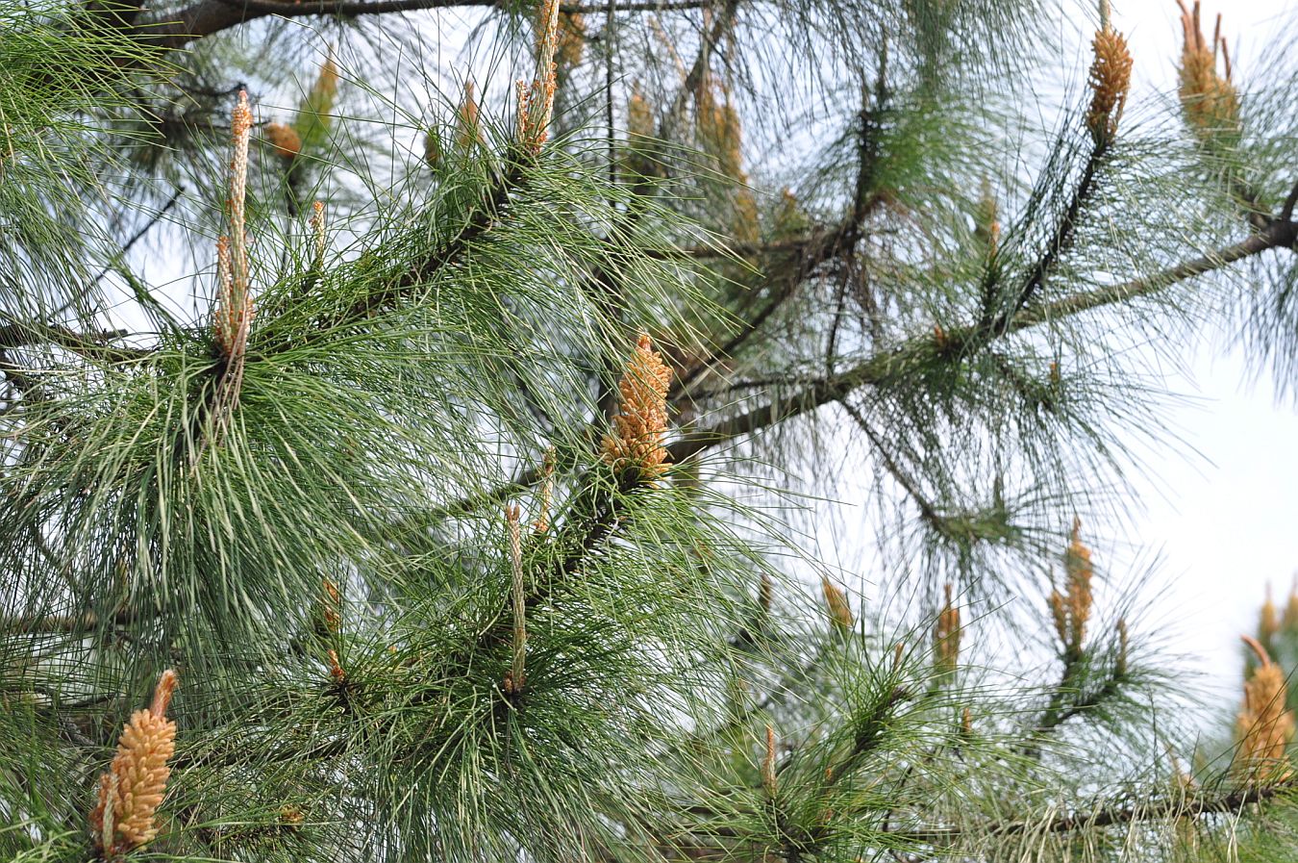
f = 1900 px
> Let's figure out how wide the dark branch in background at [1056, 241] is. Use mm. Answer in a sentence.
A grasp on the dark branch in background at [1056, 241] requires a jaw opening of about 14 millimetres.
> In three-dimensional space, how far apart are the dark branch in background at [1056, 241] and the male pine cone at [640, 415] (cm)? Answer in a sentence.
The male pine cone at [640, 415] lies at a distance from the dark branch in background at [1056, 241] of about 55.6 centimetres.
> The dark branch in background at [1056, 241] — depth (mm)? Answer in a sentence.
The distance between the lens and the dark branch in background at [1056, 241] is 1403 millimetres.
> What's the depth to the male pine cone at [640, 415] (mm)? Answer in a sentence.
From the viewpoint of this photo, the male pine cone at [640, 415] is 958 millimetres away.
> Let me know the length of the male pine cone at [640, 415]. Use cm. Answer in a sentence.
The estimated length of the male pine cone at [640, 415] is 6.7 centimetres.
